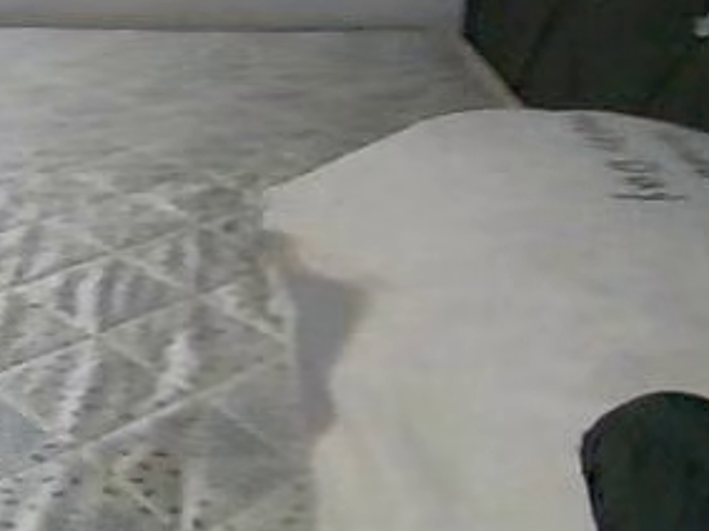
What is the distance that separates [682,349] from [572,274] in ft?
0.231

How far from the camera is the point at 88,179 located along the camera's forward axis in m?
0.929

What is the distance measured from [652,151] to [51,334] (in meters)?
0.388

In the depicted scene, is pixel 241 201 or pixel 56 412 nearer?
pixel 56 412

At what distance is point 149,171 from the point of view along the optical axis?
0.952m

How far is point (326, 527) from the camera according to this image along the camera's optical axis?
1.346ft

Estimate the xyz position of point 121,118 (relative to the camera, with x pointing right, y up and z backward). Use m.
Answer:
(-0.249, 0.157, -1.086)

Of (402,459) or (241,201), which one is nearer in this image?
(402,459)

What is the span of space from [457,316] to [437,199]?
0.384ft

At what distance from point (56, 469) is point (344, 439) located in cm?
19.9

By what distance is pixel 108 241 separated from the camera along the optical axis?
81.4 cm

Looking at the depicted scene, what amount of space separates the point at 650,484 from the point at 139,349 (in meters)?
0.601

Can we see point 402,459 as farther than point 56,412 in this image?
No

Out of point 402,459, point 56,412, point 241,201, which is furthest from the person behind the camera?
point 241,201

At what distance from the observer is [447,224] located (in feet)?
1.738

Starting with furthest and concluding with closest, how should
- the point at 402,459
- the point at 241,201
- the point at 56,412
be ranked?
the point at 241,201 > the point at 56,412 > the point at 402,459

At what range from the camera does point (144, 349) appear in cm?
67.4

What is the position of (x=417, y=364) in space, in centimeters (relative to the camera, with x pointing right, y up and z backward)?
(2.6, -4.3, -44.3)

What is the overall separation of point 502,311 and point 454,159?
0.172m

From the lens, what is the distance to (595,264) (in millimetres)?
460

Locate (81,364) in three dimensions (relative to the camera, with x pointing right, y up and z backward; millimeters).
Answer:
(-178, -64, -649)

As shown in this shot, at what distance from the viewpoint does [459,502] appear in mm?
368

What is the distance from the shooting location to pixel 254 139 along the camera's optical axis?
3.456ft
